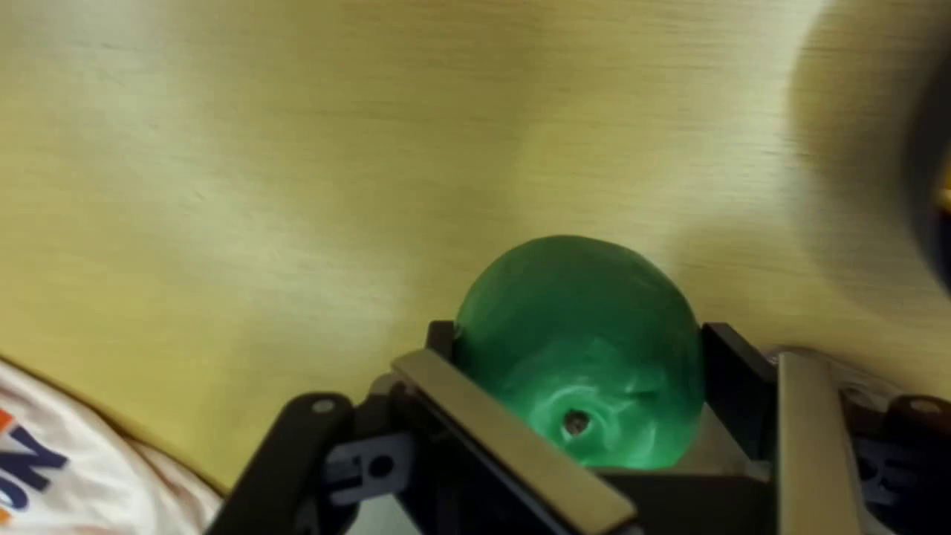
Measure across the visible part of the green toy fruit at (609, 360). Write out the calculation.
Real span ≈ 6.9 cm
Opposite edges: (490, 264), (696, 431)
Apparent span = √((696 − 490)² + (431 − 264)²) = 265 px
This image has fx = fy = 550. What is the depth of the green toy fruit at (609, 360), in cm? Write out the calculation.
Depth = focal length × real span ÷ apparent span = 550 × 6.9 ÷ 265 = 14.3 cm
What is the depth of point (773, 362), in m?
0.322
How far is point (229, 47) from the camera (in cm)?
25.9
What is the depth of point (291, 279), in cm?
32.5
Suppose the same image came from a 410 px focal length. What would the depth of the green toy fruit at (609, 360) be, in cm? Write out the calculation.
Depth = focal length × real span ÷ apparent span = 410 × 6.9 ÷ 265 = 10.7 cm
